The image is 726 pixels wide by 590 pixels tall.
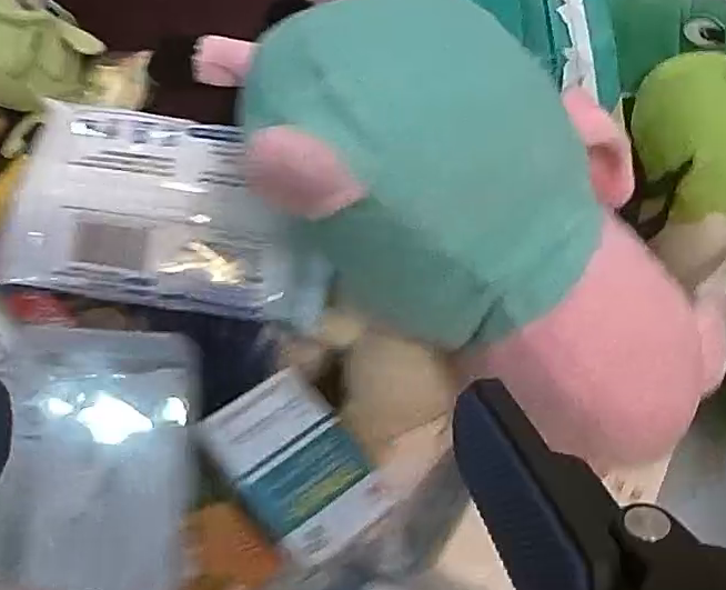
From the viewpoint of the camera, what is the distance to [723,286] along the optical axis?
0.235m

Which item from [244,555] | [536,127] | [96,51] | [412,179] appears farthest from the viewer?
[96,51]

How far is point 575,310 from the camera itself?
174mm

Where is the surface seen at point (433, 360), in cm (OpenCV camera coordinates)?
(2.4, 2.2, 22.6)

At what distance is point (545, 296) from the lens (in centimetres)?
17.4

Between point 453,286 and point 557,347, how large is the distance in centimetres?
3.3

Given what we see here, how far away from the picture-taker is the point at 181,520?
0.196 metres

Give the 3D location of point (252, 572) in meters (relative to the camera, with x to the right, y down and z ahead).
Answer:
(-0.031, 0.088, 0.201)

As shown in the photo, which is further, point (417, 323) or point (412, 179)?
point (417, 323)

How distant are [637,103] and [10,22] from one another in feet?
0.879

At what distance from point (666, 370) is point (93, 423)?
17.3 cm

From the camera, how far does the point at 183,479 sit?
0.656 feet

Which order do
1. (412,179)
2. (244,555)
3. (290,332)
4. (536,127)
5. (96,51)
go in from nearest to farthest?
(412,179)
(536,127)
(244,555)
(290,332)
(96,51)

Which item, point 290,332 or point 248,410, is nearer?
point 248,410

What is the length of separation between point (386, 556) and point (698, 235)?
0.175 metres

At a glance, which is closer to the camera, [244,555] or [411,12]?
[411,12]

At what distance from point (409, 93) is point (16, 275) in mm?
140

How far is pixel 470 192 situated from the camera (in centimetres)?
16.5

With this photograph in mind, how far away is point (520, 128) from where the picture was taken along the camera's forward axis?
0.174 meters

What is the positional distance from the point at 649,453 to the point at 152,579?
0.153 meters

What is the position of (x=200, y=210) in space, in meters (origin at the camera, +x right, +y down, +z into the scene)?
(-0.053, -0.028, 0.218)

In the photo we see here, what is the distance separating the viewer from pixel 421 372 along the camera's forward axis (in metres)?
0.224

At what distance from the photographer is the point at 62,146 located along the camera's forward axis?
20.9cm
